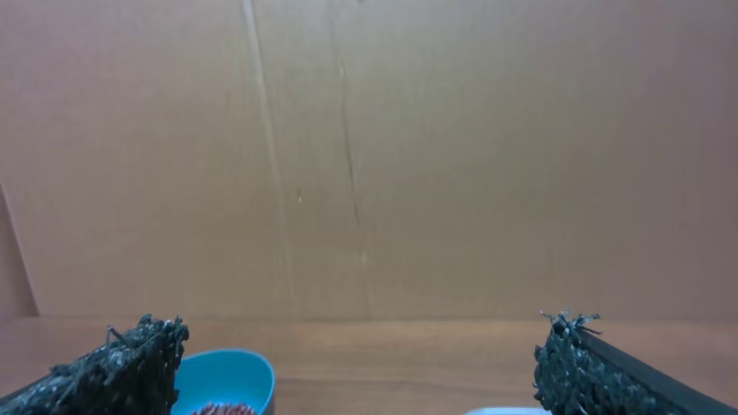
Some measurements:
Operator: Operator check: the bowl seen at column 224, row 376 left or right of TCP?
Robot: left
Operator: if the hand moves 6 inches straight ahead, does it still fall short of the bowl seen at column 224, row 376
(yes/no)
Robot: yes
